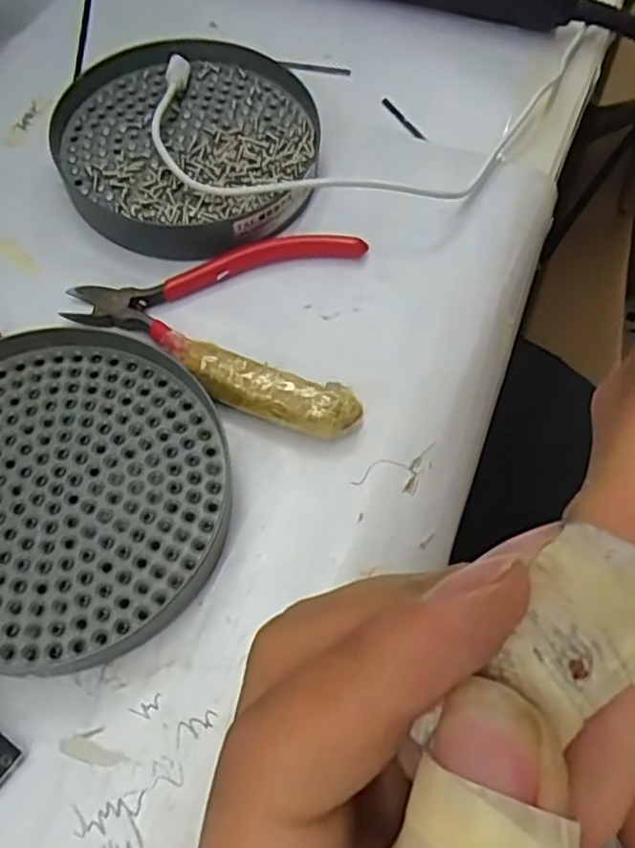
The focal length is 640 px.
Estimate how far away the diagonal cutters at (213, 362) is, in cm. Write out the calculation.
Endpoints: (68, 291), (360, 423)
Real size ~ 12.2 cm
Size in the image = sqrt((360 - 68)**2 + (423 - 291)**2) = 320 px
Depth = focal length * real size / size in the image = 640 * 12.2 / 320 = 24.4 cm
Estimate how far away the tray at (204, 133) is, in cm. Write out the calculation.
Endpoints: (49, 150), (319, 150)
Real size ~ 12.1 cm
Size in the image = 319 - 49 = 270 px
Depth = focal length * real size / size in the image = 640 * 12.1 / 270 = 28.7 cm
